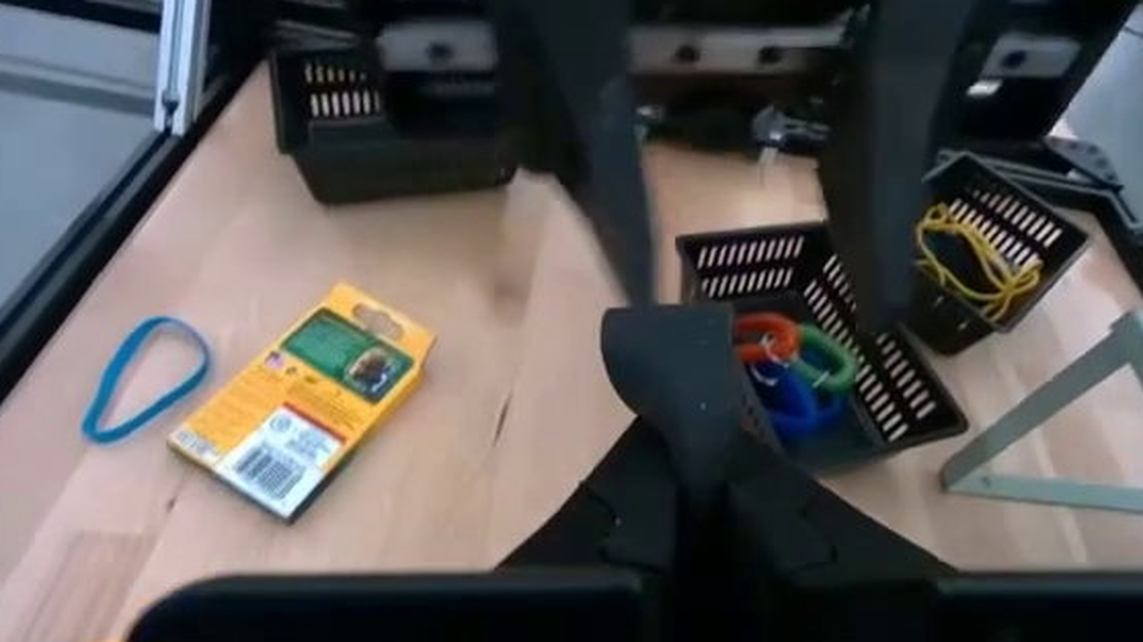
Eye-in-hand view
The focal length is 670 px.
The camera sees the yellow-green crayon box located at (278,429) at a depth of 31.6 cm.
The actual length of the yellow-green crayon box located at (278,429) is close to 11.2 cm.
